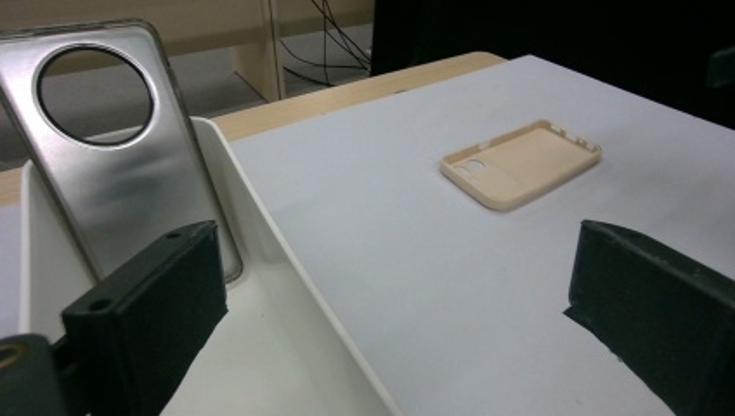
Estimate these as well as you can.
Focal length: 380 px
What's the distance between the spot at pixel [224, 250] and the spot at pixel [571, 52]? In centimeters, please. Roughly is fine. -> approximately 114 cm
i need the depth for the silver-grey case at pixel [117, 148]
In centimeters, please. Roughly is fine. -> approximately 21 cm
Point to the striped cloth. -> can't see any striped cloth
